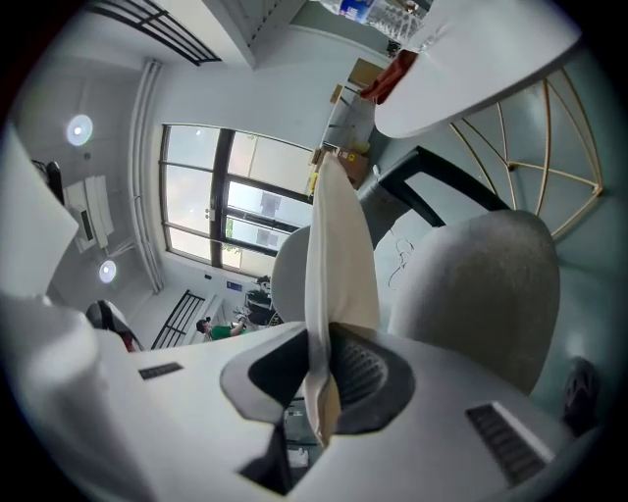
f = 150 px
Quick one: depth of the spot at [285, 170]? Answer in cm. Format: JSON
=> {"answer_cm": 271.0}
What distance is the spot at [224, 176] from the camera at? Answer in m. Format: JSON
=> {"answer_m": 2.582}
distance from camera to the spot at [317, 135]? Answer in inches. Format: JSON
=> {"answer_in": 86.6}
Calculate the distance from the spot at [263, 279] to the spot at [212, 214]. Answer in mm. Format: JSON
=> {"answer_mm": 1956}
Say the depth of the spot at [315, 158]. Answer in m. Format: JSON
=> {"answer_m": 2.157}
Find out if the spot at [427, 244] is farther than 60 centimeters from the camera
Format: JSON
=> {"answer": false}
